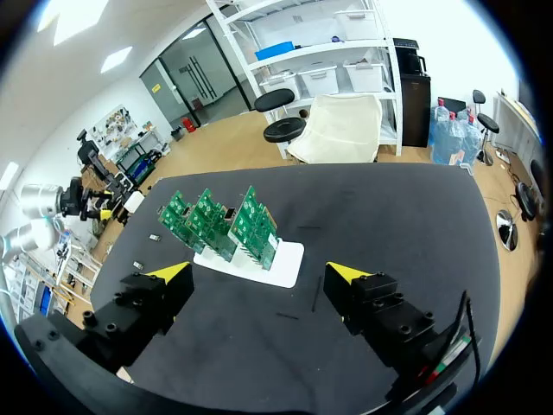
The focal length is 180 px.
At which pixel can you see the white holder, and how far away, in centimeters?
(283, 260), 28.8 centimeters

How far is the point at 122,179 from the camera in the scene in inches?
85.55

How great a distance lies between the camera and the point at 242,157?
2164mm

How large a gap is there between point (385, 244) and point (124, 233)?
2.822 feet

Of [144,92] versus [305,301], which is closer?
[305,301]

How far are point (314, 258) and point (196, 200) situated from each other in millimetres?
395

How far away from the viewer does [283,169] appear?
46.1 centimetres

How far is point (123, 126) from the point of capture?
284.5 cm

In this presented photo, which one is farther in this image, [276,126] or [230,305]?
[276,126]

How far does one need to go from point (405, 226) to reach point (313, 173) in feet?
0.78

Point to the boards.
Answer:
(226, 224)

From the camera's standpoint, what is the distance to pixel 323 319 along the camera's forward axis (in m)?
0.20

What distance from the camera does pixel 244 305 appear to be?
10.29 inches

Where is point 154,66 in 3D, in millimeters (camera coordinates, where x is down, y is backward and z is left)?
(-3085, -2686, 2523)

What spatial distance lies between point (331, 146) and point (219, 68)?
3.00m

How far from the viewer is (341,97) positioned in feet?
3.17

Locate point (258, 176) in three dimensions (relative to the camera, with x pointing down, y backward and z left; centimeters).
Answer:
(-6.6, -48.1, 1.7)

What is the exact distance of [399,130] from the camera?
1.06 meters

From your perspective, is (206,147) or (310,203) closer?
(310,203)
